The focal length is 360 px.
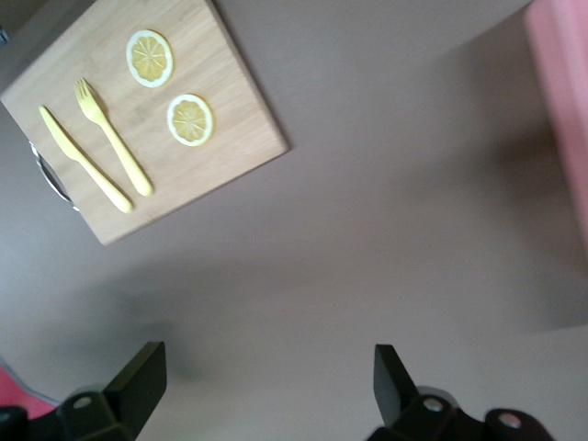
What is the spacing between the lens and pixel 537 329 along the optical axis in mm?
416

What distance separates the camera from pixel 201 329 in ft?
1.859

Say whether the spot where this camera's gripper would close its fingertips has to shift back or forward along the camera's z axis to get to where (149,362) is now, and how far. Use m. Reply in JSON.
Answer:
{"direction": "back", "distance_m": 0.031}

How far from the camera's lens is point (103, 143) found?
1.518 feet

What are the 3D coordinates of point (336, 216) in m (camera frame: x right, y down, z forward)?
(0.049, -0.007, 0.430)

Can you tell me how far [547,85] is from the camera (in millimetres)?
322

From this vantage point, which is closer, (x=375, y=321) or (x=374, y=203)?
(x=374, y=203)

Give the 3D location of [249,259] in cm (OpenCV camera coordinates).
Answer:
(-6.4, 5.2, 48.9)

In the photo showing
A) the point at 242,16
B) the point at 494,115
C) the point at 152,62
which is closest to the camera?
the point at 494,115

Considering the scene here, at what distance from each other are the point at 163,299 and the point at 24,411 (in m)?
0.475

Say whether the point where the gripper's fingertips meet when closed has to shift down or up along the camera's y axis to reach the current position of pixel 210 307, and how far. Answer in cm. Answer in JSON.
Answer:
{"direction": "down", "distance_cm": 7.1}

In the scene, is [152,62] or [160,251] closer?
[152,62]

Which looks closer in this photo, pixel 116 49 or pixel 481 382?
pixel 116 49

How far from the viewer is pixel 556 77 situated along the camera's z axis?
31.8cm

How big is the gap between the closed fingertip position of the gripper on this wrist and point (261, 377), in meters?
0.455

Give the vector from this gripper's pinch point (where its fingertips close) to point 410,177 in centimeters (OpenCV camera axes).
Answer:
(13.5, -10.8, 22.5)

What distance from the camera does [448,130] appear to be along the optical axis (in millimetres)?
360

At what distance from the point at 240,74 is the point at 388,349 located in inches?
13.18

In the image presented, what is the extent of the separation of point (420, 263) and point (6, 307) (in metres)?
0.771

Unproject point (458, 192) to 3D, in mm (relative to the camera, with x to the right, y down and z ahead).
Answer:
(175, -32, 381)

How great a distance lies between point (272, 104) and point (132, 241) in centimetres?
30.4

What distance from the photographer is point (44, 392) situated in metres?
0.781

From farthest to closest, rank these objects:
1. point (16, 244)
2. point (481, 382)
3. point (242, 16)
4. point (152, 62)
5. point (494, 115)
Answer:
point (16, 244)
point (481, 382)
point (152, 62)
point (242, 16)
point (494, 115)

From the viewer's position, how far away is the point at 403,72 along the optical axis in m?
0.350

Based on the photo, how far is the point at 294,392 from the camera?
0.566m

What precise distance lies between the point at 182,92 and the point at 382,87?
22.4cm

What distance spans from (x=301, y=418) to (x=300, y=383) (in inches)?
3.10
